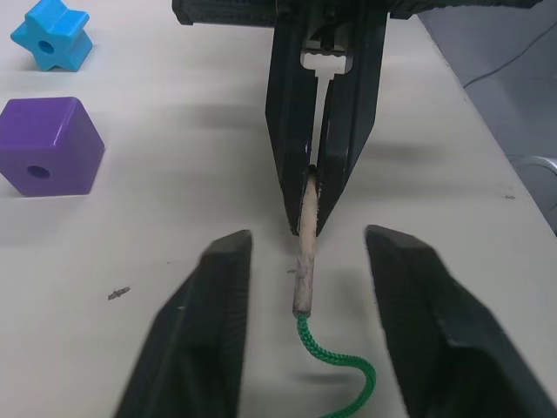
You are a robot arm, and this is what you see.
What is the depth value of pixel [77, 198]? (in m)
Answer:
0.144
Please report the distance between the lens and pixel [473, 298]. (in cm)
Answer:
6.4
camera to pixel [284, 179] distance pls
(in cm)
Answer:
10.8
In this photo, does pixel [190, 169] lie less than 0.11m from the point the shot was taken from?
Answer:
Nope.
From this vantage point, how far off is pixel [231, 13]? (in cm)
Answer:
12.2
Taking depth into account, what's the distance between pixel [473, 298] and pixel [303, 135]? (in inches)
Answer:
2.6
